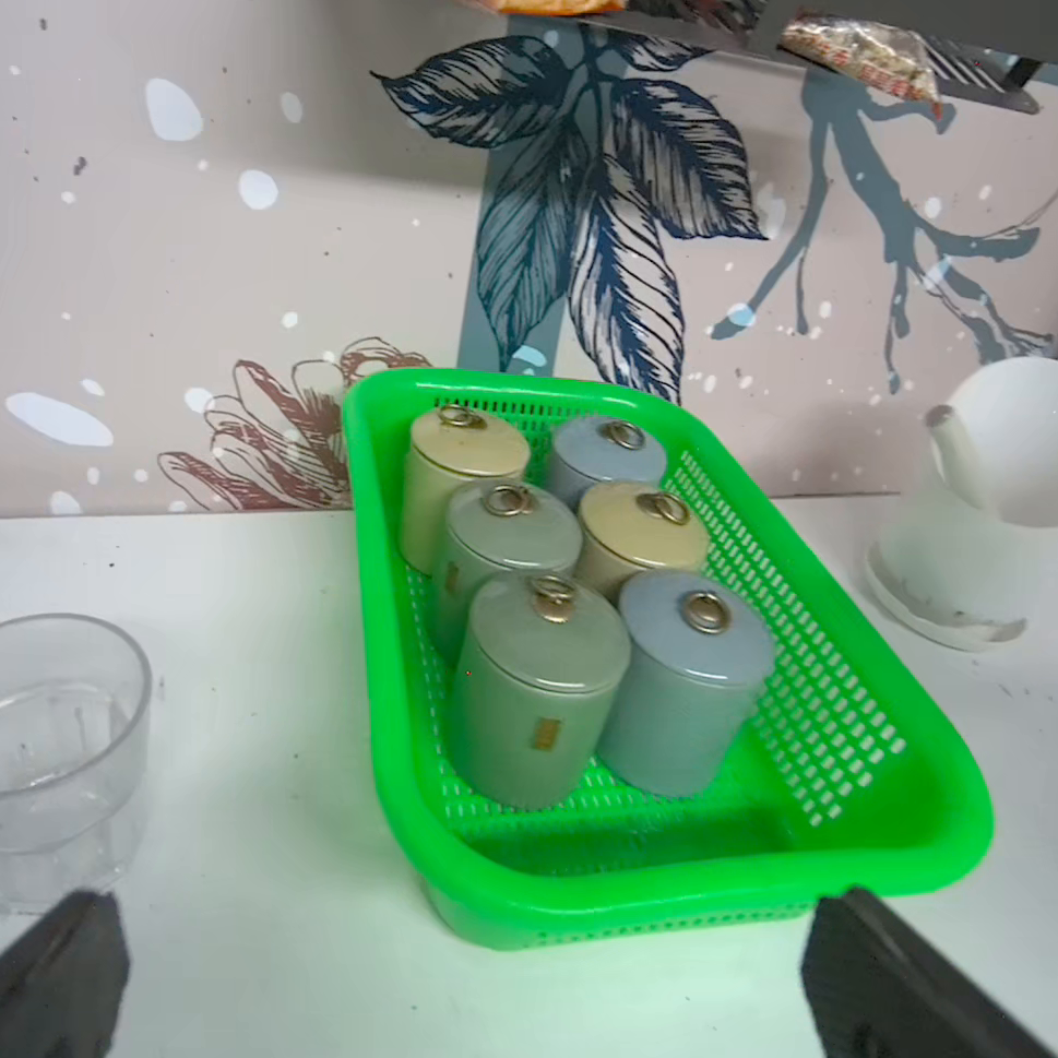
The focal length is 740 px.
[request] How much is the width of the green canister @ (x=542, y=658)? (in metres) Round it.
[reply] 0.07 metres wide.
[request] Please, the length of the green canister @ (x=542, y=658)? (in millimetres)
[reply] around 107 millimetres
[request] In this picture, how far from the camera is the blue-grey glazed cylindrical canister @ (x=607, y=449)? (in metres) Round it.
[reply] Maybe 0.49 metres.
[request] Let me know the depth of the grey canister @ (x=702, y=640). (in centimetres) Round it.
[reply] I'd estimate 36 centimetres.
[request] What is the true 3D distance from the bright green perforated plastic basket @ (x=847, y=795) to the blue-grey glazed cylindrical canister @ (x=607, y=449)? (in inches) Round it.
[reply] Looks like 9 inches.
